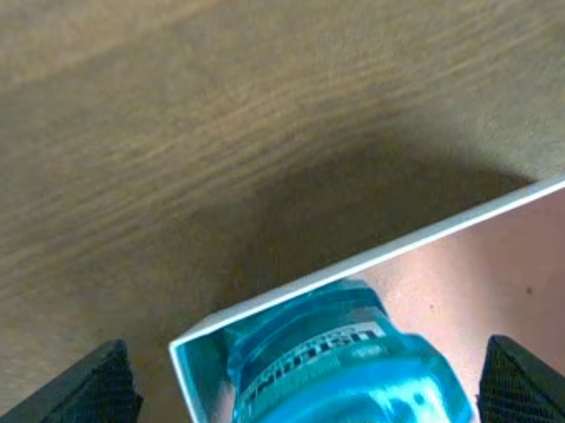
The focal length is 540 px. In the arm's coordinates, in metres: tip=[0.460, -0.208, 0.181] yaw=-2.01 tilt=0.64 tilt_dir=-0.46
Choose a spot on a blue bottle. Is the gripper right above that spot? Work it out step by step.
Blue bottle: pixel (353, 407)
Where the gripper would land: (306, 323)
Gap right in the picture ≈ 0.012 m
Gap up in the picture ≈ -0.015 m
Picture right, in the arm's axes = (cos(yaw), sin(yaw)) = (cos(-2.01), sin(-2.01)) = (-0.425, -0.905)
Picture up, in the arm's axes = (-sin(yaw), cos(yaw)) = (0.905, -0.425)
Move = gap right × picture right + gap up × picture up = 0.012 × (-0.425, -0.905) + (-0.015) × (0.905, -0.425) = (-0.019, -0.004) m
Target = tip + move = (0.460, -0.208) + (-0.019, -0.004) = (0.441, -0.212) m
Length of the move = √((-0.019)² + (-0.004)²) = 0.019 m
Lined up (within 0.02 m)? 0.019 < 0.02, so yes
